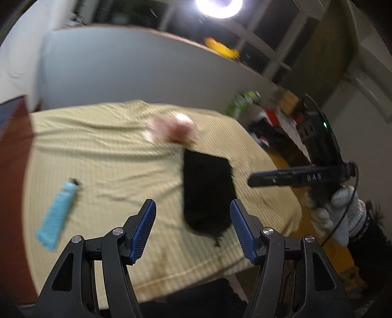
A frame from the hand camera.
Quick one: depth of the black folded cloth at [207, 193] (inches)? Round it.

11 in from the camera.

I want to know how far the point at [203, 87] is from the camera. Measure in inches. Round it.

The point at [203, 87] sits about 30 in away.

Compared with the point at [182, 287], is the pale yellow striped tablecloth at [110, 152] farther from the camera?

yes

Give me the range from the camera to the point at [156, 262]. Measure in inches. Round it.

7 in, roughly.

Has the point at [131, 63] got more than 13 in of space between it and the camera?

yes

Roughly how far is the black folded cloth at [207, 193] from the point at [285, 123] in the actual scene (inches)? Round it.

Around 46 in, point to point.

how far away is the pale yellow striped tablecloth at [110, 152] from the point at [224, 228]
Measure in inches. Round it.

It's about 10 in.

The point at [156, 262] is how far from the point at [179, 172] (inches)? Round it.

About 7 in apart.

